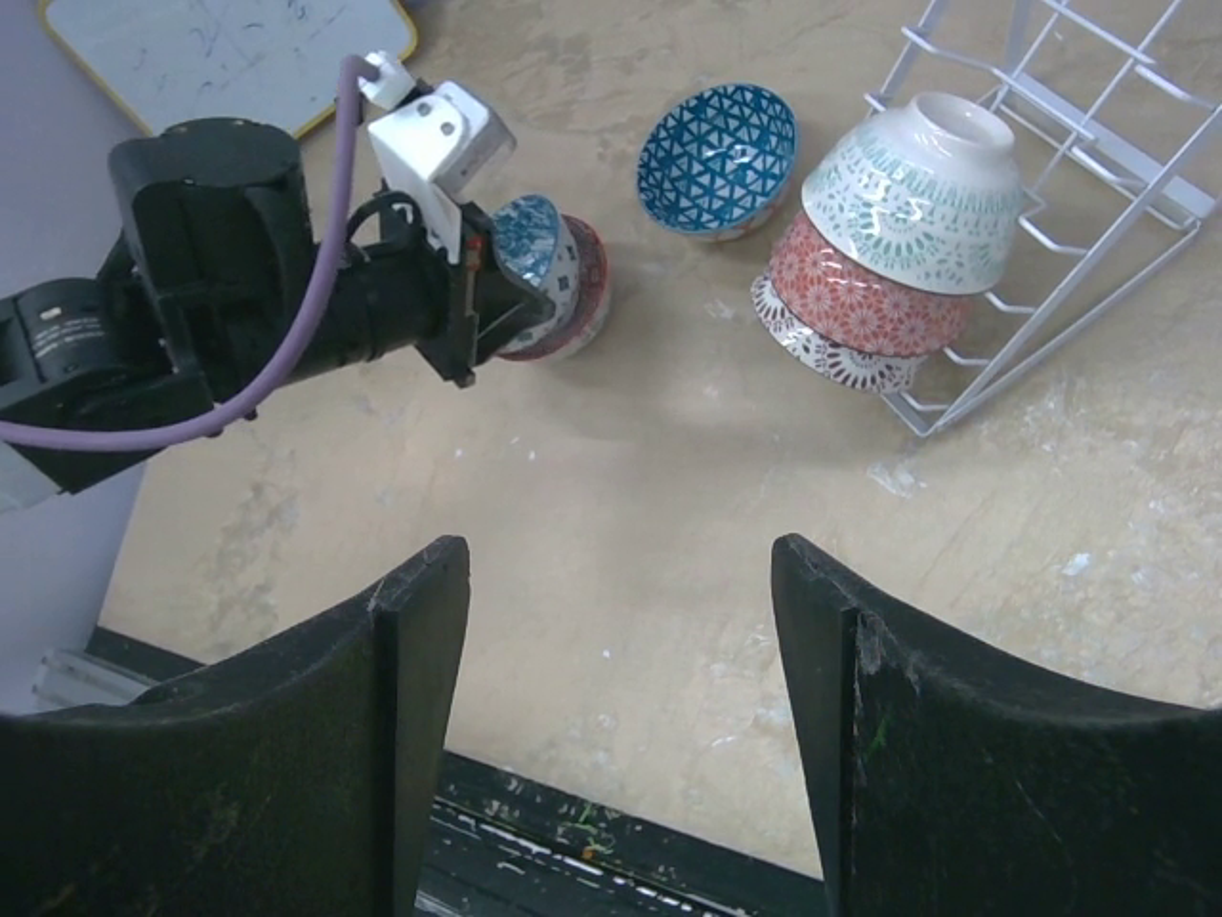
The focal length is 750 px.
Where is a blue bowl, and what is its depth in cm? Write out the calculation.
Location: (715, 170)
Endpoints: (638, 162), (795, 162)
Size in the image = 795 - 638 = 157 px
Actual size: about 11.3 cm
Distance = focal length * actual size / size in the image = 750 * 11.3 / 157 = 54.0 cm
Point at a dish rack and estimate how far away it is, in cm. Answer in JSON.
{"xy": [1156, 186], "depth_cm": 33.9}
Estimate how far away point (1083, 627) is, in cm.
41.0
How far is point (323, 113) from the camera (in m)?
0.777
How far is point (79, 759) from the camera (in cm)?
4.4
